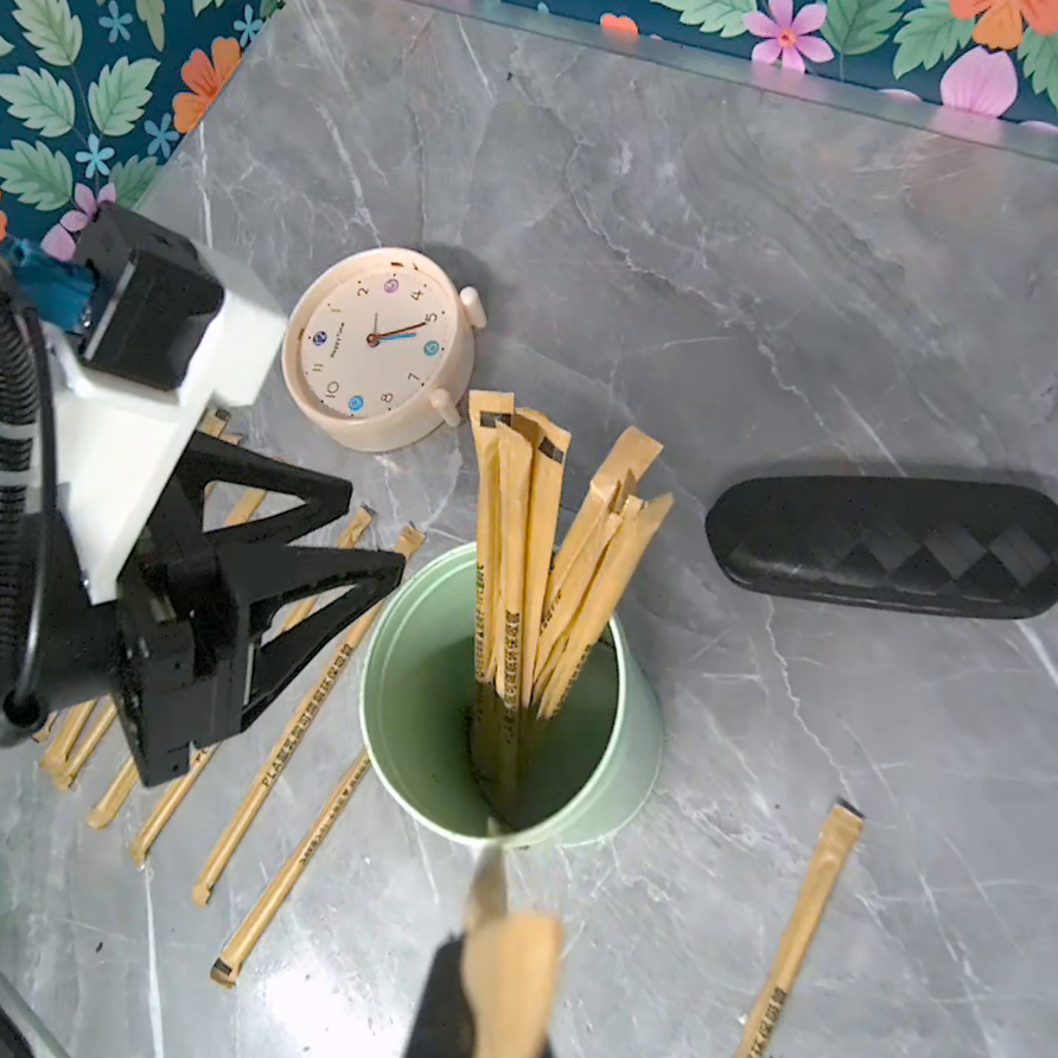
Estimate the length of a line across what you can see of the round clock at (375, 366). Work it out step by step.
Real size ≈ 13.4 cm
Edge pixels: (354, 448), (406, 249)
Size in the image = sqrt((406 - 354)^2 + (448 - 249)^2) = 206 px
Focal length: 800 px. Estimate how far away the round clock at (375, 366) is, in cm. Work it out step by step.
Depth = focal length * real size / size in the image = 800 * 13.4 / 206 = 52.0 cm
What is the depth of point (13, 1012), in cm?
47.4
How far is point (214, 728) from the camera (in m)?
0.249
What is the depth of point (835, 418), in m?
0.452
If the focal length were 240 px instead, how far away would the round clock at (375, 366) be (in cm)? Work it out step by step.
Depth = focal length * real size / size in the image = 240 * 13.4 / 206 = 15.6 cm
